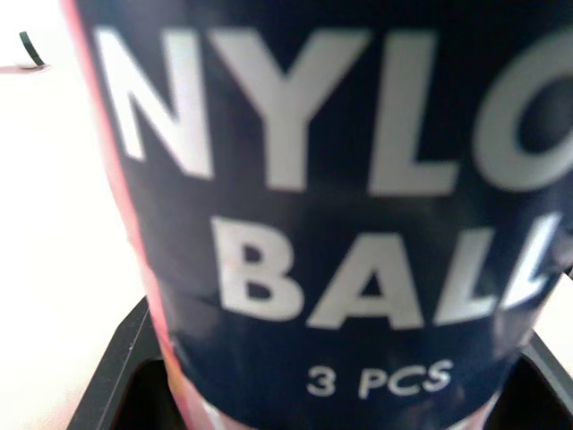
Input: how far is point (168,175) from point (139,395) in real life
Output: 0.041 m
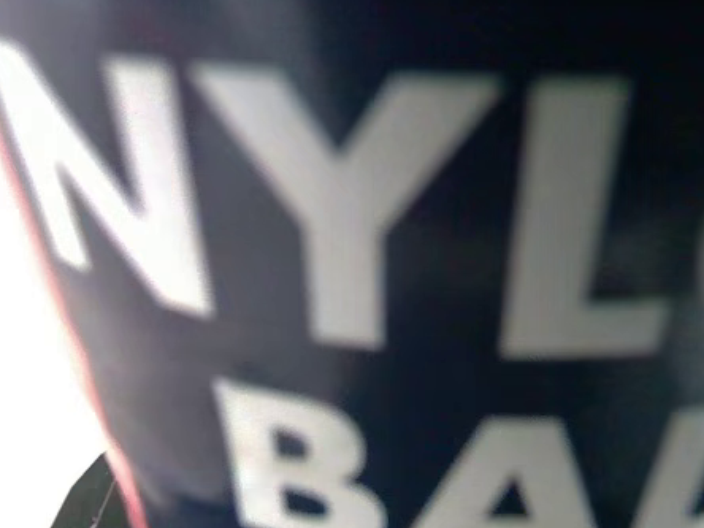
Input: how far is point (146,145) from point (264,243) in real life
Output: 0.010 m
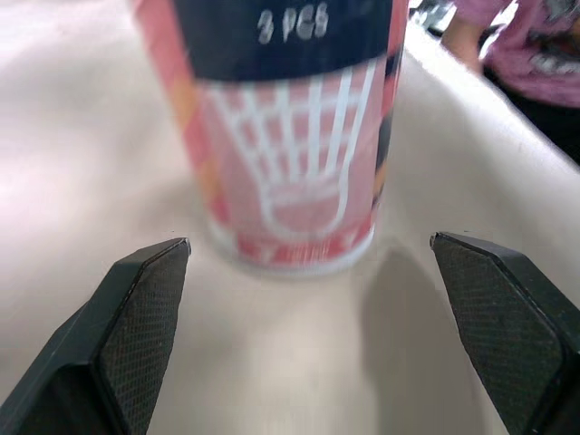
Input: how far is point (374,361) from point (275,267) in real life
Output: 0.036 m
